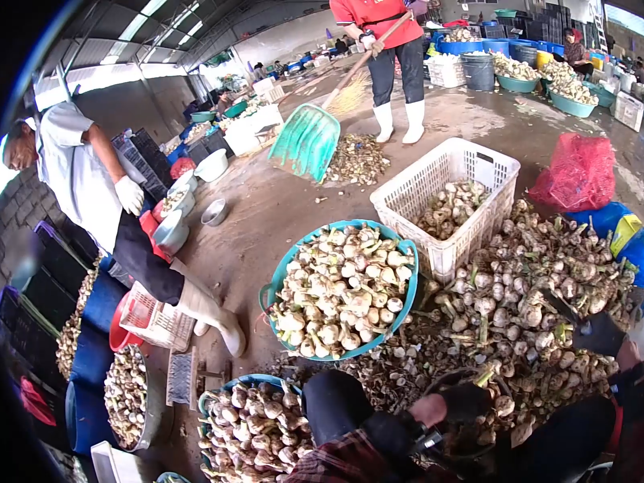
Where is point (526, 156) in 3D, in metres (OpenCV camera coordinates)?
(1.209, -0.546, 1.058)

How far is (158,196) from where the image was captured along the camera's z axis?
2628mm

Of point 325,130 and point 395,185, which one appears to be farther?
point 325,130

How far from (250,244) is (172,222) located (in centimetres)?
86.4

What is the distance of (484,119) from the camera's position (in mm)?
1454

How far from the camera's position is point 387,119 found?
5.206 ft

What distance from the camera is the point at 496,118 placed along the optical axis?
139.9 cm

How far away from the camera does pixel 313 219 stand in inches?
55.23

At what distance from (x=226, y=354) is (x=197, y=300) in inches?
13.02

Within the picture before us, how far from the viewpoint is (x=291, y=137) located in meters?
1.225

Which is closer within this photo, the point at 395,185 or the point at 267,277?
the point at 395,185

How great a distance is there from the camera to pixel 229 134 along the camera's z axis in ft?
9.367

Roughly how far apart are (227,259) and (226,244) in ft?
0.460

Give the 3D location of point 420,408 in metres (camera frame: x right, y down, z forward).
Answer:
(0.140, 0.258, 0.294)

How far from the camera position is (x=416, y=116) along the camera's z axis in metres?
1.455

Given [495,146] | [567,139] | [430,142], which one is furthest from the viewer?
[430,142]

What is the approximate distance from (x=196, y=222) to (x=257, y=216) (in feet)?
2.734

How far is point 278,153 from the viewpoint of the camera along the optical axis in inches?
46.71

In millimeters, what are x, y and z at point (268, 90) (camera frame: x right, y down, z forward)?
(-1202, -3031, 4289)

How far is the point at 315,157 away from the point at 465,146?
0.790 m

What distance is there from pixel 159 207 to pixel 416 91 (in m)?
2.596

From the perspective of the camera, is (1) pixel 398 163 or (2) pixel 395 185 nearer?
(2) pixel 395 185

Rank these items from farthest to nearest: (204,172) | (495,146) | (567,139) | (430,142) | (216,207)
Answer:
(204,172), (216,207), (430,142), (495,146), (567,139)
